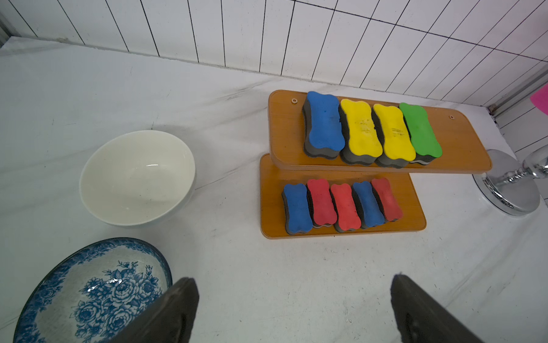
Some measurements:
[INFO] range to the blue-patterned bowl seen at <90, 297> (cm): 24
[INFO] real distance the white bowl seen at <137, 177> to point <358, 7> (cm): 47
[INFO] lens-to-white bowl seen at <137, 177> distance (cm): 31
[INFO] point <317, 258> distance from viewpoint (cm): 30
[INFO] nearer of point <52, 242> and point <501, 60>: point <52, 242>
